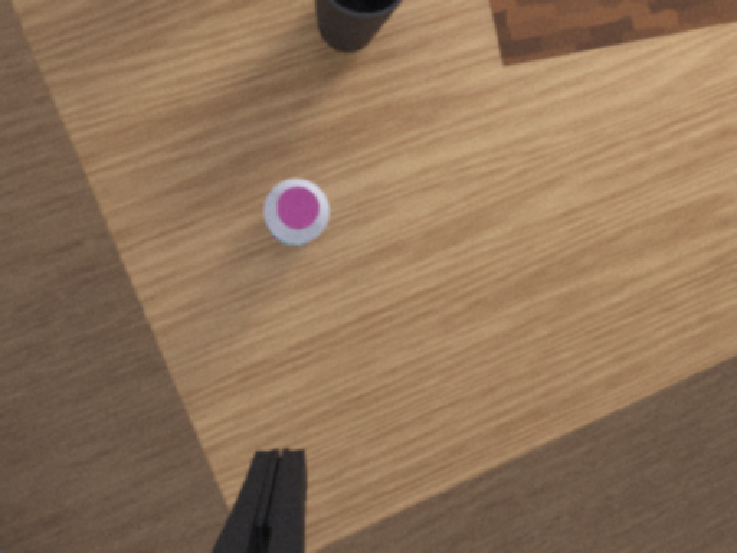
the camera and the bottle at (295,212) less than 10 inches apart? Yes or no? no
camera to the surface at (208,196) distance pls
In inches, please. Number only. 19.2
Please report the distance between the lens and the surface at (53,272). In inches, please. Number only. 53.0
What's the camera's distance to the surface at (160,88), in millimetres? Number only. 479
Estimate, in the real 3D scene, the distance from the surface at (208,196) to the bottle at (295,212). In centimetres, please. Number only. 13.8
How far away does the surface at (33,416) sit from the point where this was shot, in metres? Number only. 1.352
